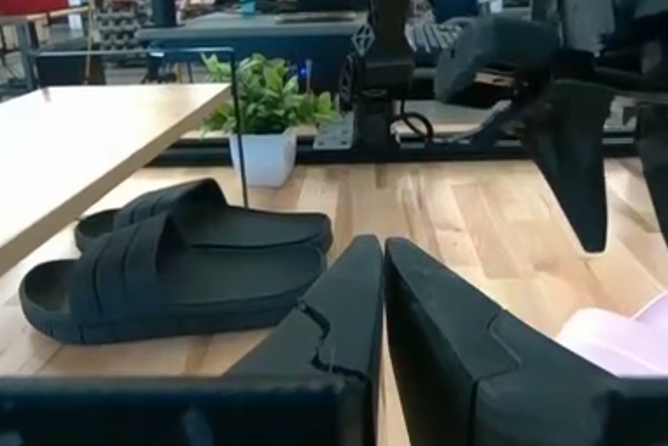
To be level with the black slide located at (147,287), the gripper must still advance 28 cm.
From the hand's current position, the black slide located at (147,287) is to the left.
